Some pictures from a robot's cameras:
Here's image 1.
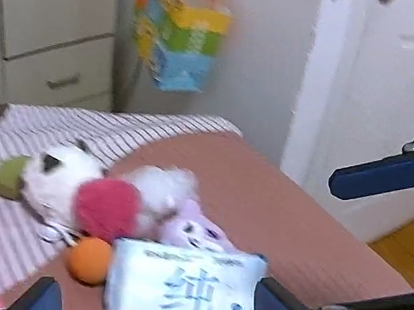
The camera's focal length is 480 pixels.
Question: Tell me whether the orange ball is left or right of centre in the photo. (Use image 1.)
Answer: Left

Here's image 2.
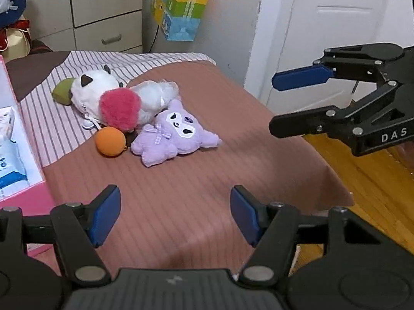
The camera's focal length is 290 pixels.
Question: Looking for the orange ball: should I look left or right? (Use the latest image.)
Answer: Left

